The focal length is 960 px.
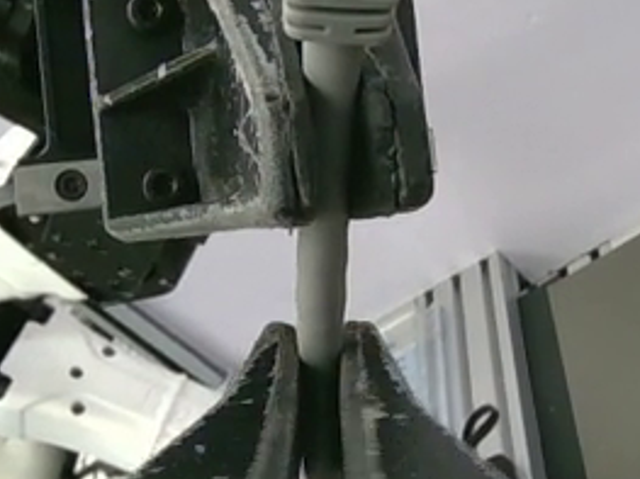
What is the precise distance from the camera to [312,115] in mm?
101

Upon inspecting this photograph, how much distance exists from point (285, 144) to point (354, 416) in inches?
1.20

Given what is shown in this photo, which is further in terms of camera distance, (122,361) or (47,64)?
(122,361)

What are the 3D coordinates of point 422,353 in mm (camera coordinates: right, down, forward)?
(86, 96, 803)

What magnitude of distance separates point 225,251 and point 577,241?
0.305 meters

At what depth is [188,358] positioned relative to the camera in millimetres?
911

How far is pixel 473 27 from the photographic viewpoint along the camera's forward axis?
2.282ft

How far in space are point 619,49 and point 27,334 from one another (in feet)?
1.519

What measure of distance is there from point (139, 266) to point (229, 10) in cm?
20.5

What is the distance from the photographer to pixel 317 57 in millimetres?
100

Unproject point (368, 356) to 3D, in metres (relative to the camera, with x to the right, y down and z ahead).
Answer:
(0.006, 0.015, 0.125)

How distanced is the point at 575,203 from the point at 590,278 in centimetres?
9.1

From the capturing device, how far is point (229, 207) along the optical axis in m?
0.134

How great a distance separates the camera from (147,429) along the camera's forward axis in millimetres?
516

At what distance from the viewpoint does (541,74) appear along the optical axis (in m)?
0.716

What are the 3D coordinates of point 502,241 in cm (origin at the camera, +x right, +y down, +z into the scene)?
(15.7, 0.2, 81.9)

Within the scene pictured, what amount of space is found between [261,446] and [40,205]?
0.336ft

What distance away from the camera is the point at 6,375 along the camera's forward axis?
50.2 centimetres

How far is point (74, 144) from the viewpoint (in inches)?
7.31
